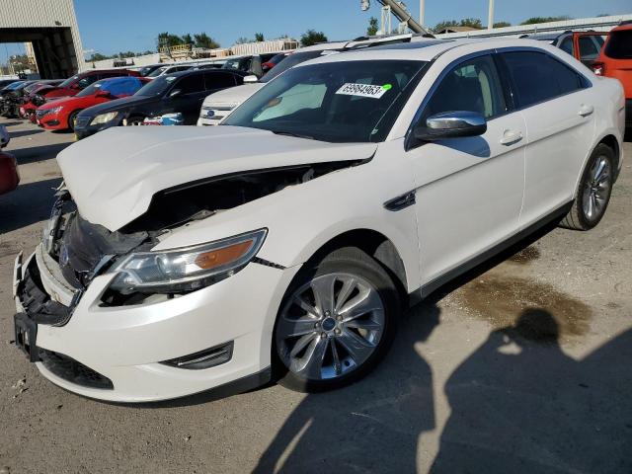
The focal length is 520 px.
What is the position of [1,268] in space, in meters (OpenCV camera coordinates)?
(-3.02, 0.30, 5.03)

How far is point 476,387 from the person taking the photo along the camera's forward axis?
2799 mm

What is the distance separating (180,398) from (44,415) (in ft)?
3.29

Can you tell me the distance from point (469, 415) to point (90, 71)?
67.3ft

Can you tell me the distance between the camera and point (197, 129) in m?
3.43

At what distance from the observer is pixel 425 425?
8.35 ft

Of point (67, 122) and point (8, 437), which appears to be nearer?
point (8, 437)

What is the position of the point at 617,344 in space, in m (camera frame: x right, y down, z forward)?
(1.80, 0.64, 3.13)

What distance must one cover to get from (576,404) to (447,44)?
237 centimetres

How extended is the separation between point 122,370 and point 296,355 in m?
0.84

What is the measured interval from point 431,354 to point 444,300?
0.73m

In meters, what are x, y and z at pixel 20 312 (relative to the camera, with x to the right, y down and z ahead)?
(-1.54, 0.39, 2.72)

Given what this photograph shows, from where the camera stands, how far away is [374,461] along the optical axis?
235 centimetres

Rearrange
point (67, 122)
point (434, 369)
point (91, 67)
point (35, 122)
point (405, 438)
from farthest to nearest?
point (91, 67) > point (35, 122) > point (67, 122) > point (434, 369) > point (405, 438)

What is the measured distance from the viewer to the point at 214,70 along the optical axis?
12.2 metres

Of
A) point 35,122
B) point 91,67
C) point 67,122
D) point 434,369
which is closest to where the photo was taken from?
point 434,369

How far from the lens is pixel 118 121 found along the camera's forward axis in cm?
1082

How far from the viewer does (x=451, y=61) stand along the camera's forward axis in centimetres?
331

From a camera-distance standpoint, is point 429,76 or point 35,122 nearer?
point 429,76

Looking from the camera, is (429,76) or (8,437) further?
(429,76)

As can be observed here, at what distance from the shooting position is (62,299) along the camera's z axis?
2557 mm

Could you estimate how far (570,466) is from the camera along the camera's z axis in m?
2.25

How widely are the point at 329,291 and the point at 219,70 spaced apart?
423 inches
